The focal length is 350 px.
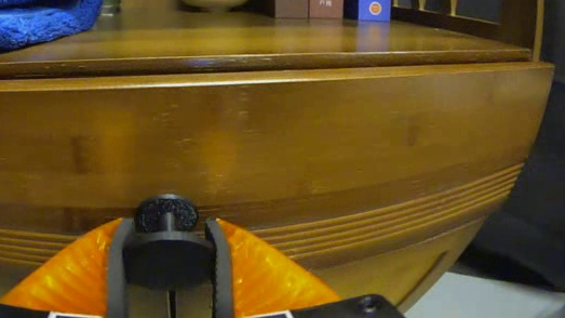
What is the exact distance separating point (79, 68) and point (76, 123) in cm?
2.8

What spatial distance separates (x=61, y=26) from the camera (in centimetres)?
18.1

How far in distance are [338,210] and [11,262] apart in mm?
172

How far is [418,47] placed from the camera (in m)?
0.185

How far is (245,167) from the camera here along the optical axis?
150 millimetres

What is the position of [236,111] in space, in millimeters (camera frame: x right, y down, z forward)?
(-18, -21, 136)

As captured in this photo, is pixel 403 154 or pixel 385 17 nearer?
pixel 403 154

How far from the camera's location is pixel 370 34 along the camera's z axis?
0.741 ft

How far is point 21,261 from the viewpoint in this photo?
0.465ft

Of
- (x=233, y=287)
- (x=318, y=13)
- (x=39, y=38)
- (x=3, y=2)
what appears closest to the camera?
(x=233, y=287)

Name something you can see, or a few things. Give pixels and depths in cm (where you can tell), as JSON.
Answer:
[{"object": "countertop", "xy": [230, 48]}, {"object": "saucer", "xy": [215, 5], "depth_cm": 35.4}]

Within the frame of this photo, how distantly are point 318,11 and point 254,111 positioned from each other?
24.0cm

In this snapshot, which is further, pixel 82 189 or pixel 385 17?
pixel 385 17

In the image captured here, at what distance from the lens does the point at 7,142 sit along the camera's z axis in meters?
0.112

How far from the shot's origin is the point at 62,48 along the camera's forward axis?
14.8 centimetres

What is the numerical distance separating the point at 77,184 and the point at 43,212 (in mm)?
27

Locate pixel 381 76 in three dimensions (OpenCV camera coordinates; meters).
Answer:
(0.046, -0.038, 0.149)

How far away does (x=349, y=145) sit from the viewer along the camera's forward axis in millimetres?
161
